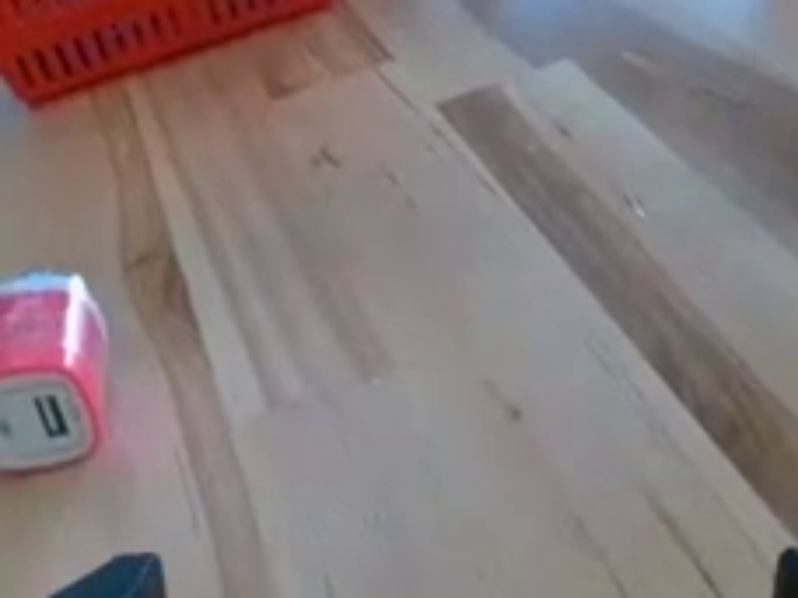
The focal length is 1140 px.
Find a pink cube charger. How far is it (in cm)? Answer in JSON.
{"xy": [33, 330], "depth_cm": 24.6}
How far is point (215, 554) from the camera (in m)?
0.225
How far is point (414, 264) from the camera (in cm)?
28.5
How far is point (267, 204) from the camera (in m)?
0.324
